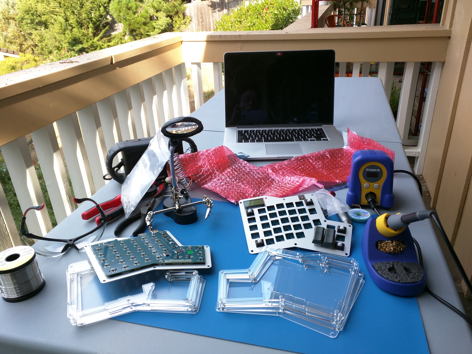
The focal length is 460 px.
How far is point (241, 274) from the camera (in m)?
0.794
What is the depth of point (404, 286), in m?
0.744
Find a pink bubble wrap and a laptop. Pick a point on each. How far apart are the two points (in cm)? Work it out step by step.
Pink bubble wrap: at (276, 173), depth ≈ 109.7 cm
Laptop: at (280, 104), depth ≈ 132.9 cm
Offset in the image plane ≈ 20.7 cm
Depth offset = 132.9 − 109.7 = 23.2 cm
Total distance = √(offset in the image plane² + depth offset²) = √(20.7² + 23.2²) = 31.1 cm
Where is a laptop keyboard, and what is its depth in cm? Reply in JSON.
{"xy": [281, 135], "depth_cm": 129.6}
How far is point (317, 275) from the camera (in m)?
0.790
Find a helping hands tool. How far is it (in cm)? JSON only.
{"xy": [178, 195], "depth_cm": 95.8}
